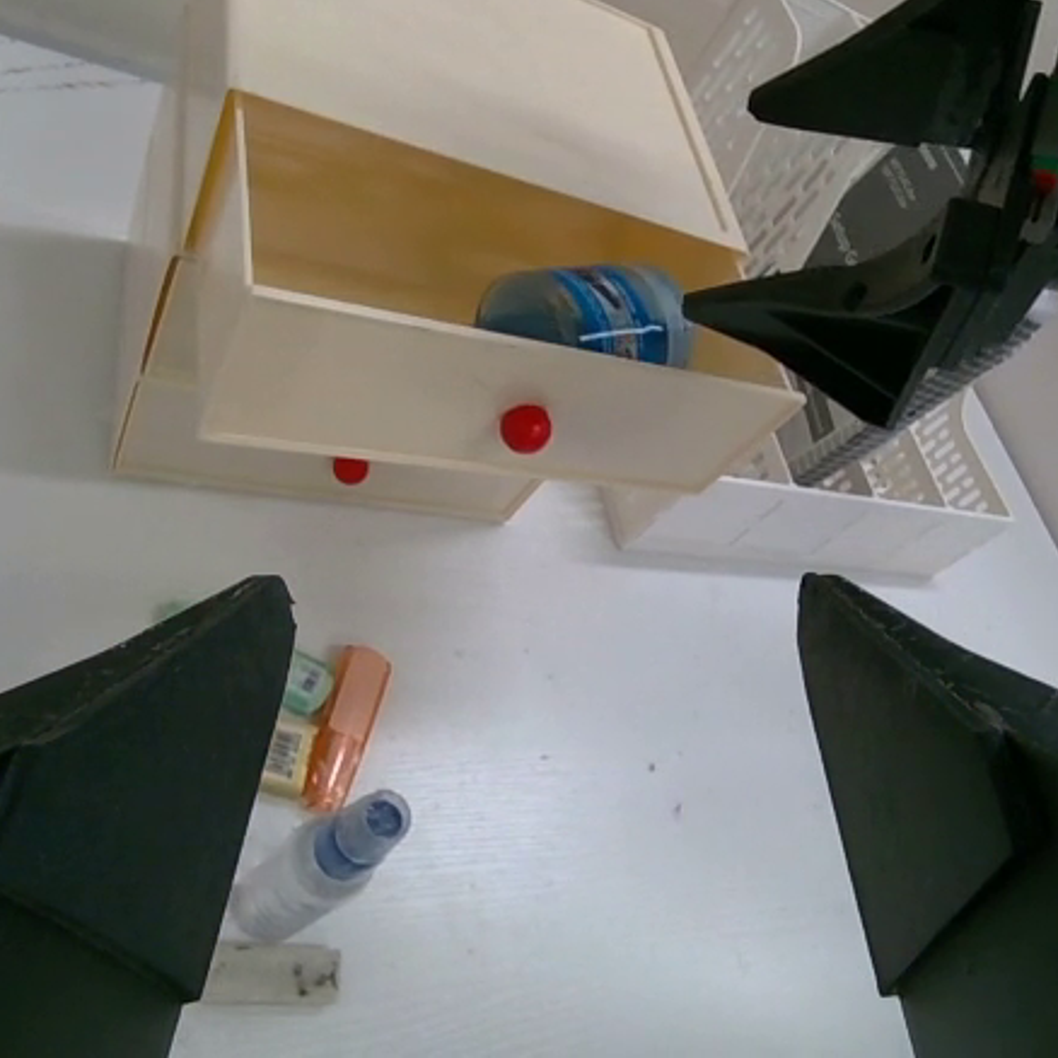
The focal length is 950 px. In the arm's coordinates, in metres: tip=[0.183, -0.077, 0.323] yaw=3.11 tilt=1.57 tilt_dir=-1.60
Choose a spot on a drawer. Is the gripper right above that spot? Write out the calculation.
Drawer: at (351, 247)
Going straight down, the gripper lands at: (162, 985)
Error right in the picture ~ -0.021 m (measured in the arm's xy plane; from this camera angle, the point appears right of the landing spot)
Error up in the picture ~ 0.233 m
Picture right, in the arm's axes = (cos(yaw), sin(yaw)) = (cos(3.11), sin(3.11)) = (-1.000, 0.032)
Picture up, in the arm's axes = (-sin(yaw), cos(yaw)) = (-0.032, -1.000)
Move = error right * picture right + error up * picture up = -0.021 * (-1.000, 0.032) + 0.233 * (-0.032, -1.000) = (0.014, -0.234) m
New position = tip + move = (0.183, -0.077) + (0.014, -0.234) = (0.197, -0.311) m
Length of the move = sqrt(0.014**2 + (-0.234)**2) = 0.234 m
Lined up (within 0.02 m)? 0.234 >= 0.02, so no
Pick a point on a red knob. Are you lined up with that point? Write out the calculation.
Red knob: at (527, 423)
Going straight down, the gripper lands at: (162, 985)
Error right in the picture ~ 0.052 m
Error up in the picture ~ 0.156 m
Picture right, in the arm's axes = (cos(yaw), sin(yaw)) = (cos(3.11), sin(3.11)) = (-1.000, 0.032)
Picture up, in the arm's axes = (-sin(yaw), cos(yaw)) = (-0.032, -1.000)
Move = error right * picture right + error up * picture up = 0.052 * (-1.000, 0.032) + 0.156 * (-0.032, -1.000) = (-0.057, -0.154) m
New position = tip + move = (0.183, -0.077) + (-0.057, -0.154) = (0.126, -0.231) m
Length of the move = sqrt((-0.057)**2 + (-0.154)**2) = 0.164 m
Lined up (within 0.02 m)? 0.164 >= 0.02, so no
